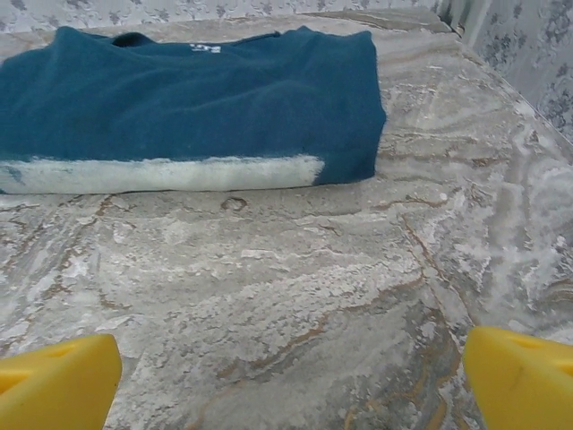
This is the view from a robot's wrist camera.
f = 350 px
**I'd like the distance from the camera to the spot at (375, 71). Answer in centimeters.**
20.3

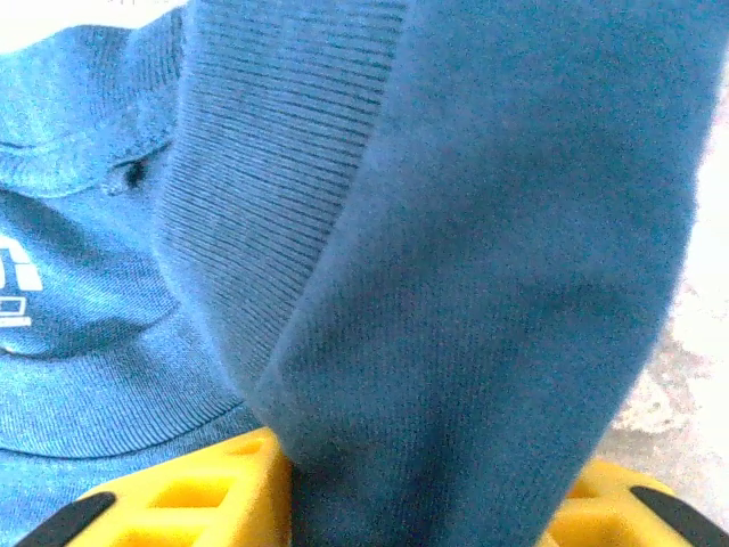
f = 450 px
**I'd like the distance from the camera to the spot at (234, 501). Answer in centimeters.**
6.2

